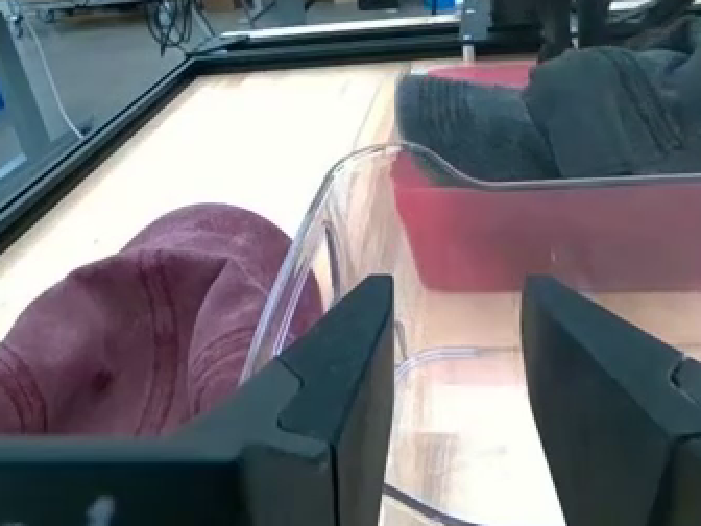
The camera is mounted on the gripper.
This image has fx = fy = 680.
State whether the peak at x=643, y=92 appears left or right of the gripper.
Easy: right.
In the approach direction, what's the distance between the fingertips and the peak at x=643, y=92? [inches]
Close to 9 inches.
